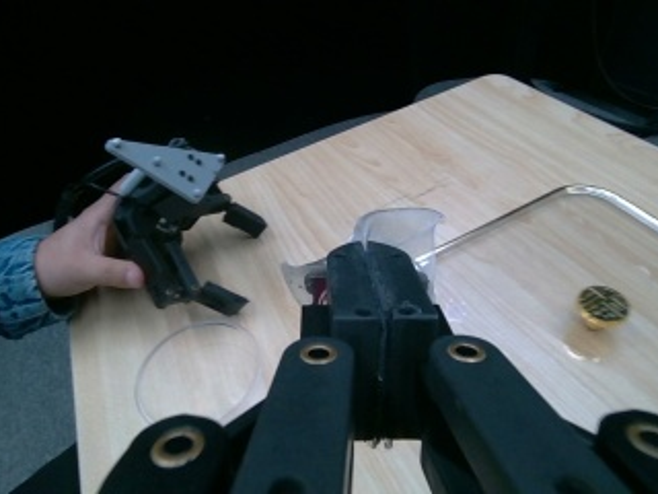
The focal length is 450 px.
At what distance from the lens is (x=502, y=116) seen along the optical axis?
0.543 metres

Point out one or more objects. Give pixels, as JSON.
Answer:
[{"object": "small clear plastic packet", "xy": [389, 235]}]

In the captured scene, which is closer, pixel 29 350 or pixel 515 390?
pixel 515 390

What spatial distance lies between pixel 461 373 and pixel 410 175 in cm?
43.8

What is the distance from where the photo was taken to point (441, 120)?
0.556 metres

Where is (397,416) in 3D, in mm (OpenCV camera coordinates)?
(13, 31, 82)

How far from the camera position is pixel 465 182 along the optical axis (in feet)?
1.537

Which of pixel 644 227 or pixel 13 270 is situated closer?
pixel 13 270

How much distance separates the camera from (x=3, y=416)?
1097 mm

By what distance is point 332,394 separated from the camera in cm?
6.3

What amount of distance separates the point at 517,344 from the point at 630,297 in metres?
0.101

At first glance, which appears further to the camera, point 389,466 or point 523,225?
point 523,225

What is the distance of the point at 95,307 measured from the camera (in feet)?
1.363

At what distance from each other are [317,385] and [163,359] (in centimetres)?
33.8

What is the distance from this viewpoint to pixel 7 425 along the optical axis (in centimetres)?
108.0

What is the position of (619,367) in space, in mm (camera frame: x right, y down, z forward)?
(202, 83, 309)

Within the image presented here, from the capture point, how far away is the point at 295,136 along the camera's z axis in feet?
4.155
